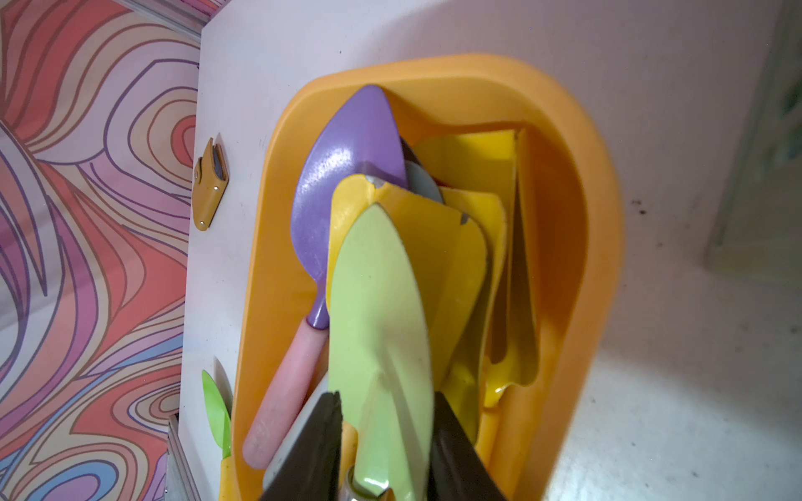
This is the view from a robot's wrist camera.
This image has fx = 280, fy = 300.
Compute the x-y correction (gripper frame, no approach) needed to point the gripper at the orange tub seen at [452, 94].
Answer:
You'd move 2.0cm to the right and 8.9cm up.
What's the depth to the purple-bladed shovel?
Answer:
11.7cm.
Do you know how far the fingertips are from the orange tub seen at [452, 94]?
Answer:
Something like 9.9cm.
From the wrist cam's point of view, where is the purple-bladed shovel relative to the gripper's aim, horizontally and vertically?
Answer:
Shift 1.4cm to the left and 7.2cm up.
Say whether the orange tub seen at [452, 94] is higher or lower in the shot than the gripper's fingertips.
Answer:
The orange tub seen at [452, 94] is higher in the shot.
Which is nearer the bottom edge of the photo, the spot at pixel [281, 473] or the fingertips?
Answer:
The spot at pixel [281, 473] is closer to the bottom edge than the fingertips.
